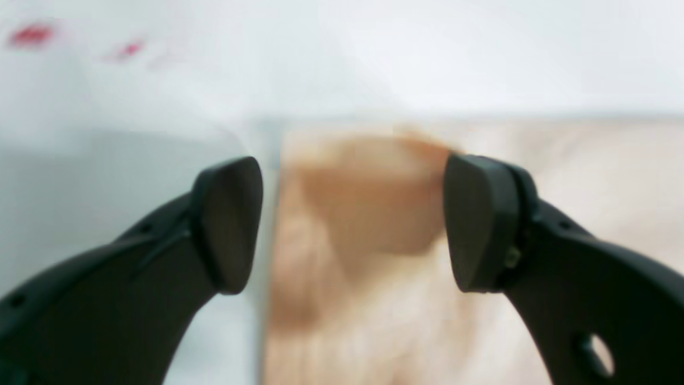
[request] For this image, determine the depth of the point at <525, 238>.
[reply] 2.8 inches.
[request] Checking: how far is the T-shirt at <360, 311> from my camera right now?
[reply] 5.1 inches.
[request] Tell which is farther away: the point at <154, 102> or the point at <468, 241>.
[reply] The point at <154, 102>.
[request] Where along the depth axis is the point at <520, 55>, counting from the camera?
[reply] 5.1 inches.
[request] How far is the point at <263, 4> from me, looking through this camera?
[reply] 5.4 inches.
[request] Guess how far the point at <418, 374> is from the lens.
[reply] 5.0 inches.
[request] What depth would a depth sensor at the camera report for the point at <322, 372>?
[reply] 5.2 inches.
